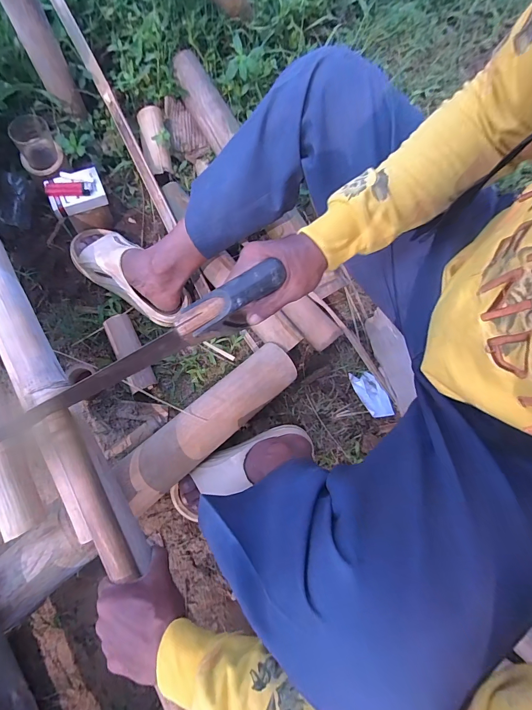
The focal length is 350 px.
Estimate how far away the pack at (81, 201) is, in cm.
64.2
